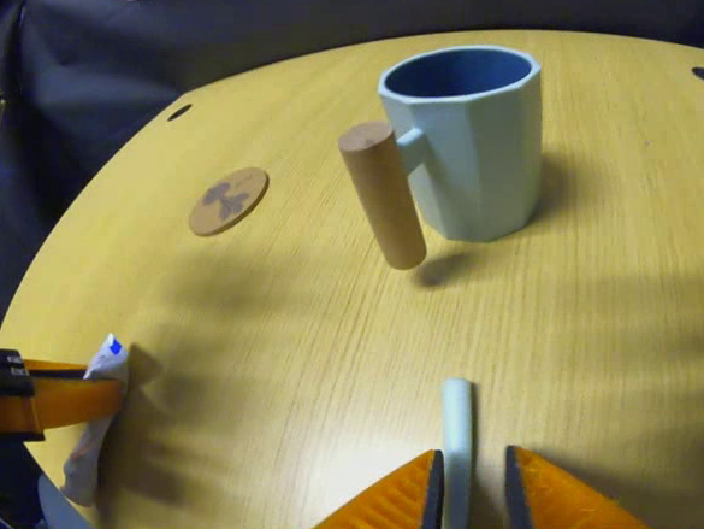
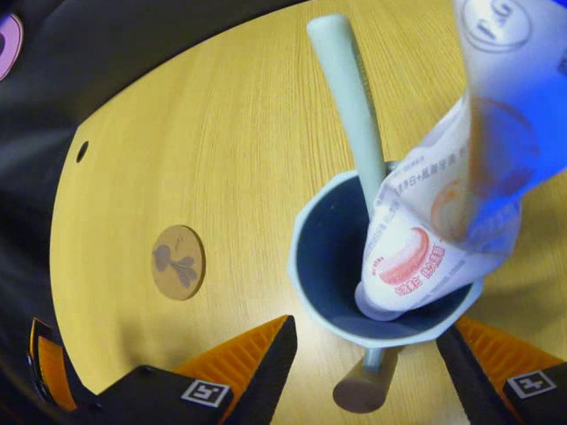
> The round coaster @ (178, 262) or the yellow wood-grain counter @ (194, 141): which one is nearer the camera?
The round coaster
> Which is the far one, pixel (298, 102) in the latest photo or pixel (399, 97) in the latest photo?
Pixel (298, 102) in the latest photo
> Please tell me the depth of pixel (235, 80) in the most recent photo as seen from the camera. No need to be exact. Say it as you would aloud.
Thirty-one centimetres
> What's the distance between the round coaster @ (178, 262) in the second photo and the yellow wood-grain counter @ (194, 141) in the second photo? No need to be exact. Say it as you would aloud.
Fifteen centimetres
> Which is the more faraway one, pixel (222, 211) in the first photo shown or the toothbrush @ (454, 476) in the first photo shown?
Pixel (222, 211) in the first photo shown
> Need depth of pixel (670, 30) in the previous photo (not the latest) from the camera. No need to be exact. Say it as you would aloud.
Thirty-two centimetres
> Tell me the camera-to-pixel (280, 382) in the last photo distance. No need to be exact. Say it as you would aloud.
Eleven centimetres
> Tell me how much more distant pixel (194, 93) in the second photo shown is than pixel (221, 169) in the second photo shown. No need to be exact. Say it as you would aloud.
Six centimetres
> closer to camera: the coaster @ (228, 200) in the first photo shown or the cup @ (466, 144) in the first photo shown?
The cup
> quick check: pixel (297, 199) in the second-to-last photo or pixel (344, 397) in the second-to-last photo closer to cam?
Pixel (344, 397) in the second-to-last photo
